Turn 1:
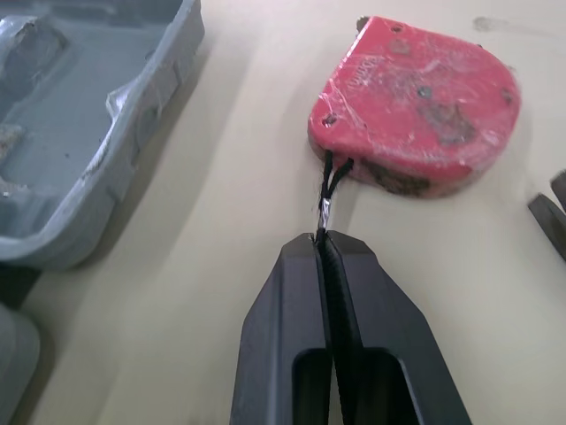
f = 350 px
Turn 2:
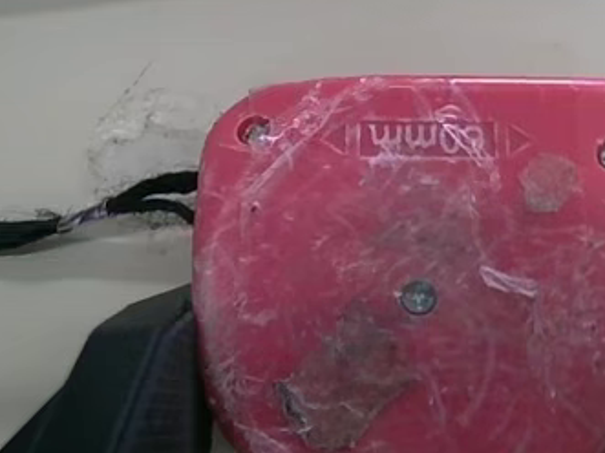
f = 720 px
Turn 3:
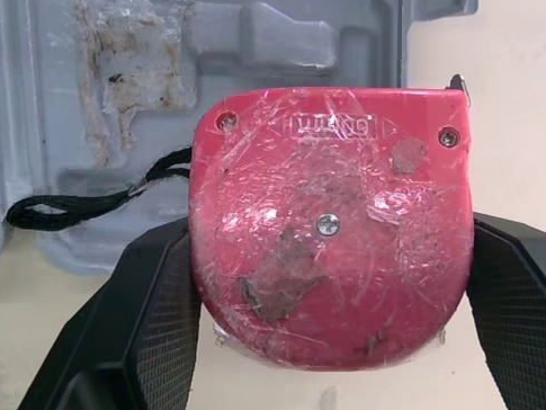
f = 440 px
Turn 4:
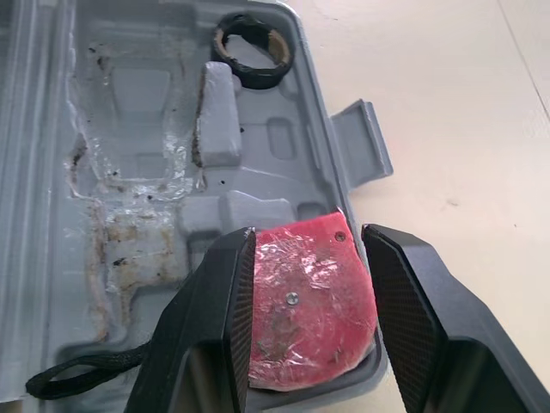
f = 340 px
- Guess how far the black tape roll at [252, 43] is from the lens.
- 0.184 m.
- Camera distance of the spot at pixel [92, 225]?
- 0.127 m from the camera.
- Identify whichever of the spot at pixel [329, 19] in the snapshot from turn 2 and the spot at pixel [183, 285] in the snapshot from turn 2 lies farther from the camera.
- The spot at pixel [329, 19] in the snapshot from turn 2, it's more distant.
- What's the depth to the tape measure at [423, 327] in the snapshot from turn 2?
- The camera is 0.082 m from the tape measure at [423, 327] in the snapshot from turn 2.
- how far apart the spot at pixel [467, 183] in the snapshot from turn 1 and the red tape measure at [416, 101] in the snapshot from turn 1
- roughly 0.030 m
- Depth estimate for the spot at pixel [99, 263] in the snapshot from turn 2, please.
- Depth: 0.106 m.
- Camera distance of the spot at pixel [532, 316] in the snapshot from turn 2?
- Roughly 0.082 m from the viewpoint.
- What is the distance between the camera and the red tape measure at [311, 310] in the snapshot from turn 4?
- 0.122 m, roughly.
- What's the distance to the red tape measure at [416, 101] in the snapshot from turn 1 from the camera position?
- It's 0.110 m away.
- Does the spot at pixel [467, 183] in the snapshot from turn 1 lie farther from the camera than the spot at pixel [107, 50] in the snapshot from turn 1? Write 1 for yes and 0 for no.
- 0
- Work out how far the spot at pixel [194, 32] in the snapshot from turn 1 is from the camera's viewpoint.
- It's about 0.129 m away.
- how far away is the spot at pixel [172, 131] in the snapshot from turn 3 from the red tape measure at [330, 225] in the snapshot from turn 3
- Somewhere around 0.079 m.
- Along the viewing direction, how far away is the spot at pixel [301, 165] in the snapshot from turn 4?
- That's 0.160 m.
